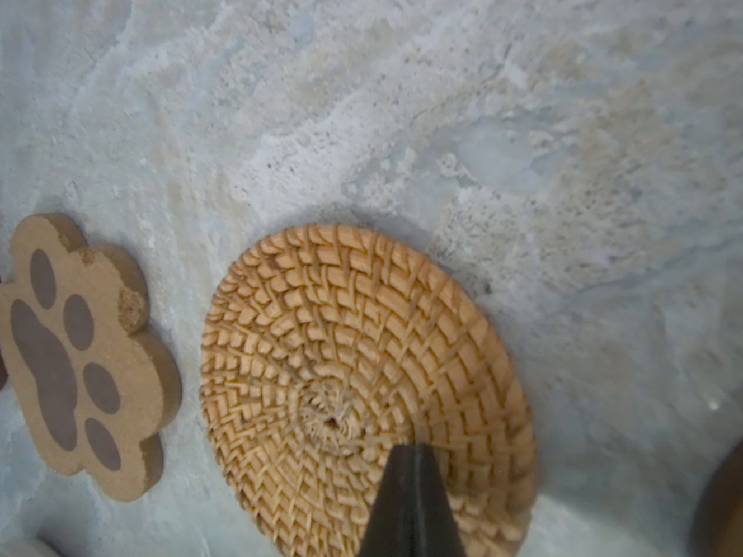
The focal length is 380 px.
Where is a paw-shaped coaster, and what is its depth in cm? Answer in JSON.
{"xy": [94, 373], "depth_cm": 15.3}
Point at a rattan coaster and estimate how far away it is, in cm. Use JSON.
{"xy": [355, 355], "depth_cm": 9.8}
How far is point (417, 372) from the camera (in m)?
0.09
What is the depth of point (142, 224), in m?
0.14
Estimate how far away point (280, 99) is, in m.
0.10
